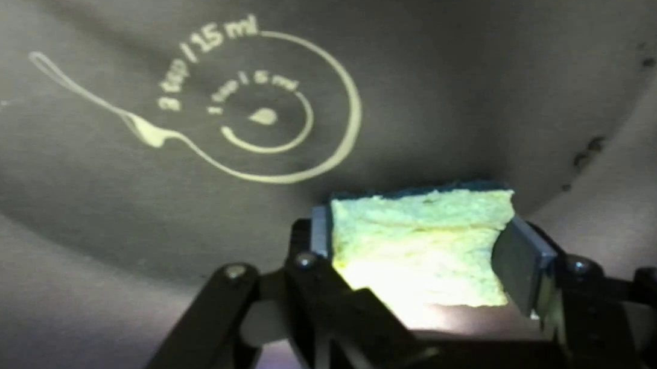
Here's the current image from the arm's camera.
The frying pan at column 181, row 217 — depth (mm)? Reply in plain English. About 171 millimeters from the camera.
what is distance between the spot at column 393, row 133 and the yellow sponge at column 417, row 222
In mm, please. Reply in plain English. It comes to 33 millimeters.
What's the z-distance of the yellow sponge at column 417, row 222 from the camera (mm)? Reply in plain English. Roughly 153 millimeters from the viewpoint.
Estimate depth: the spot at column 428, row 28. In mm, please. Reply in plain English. I'd say 118 millimeters.
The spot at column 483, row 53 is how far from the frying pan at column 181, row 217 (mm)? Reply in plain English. Just about 121 millimeters.
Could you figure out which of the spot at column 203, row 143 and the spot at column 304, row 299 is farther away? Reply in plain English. The spot at column 203, row 143 is farther.
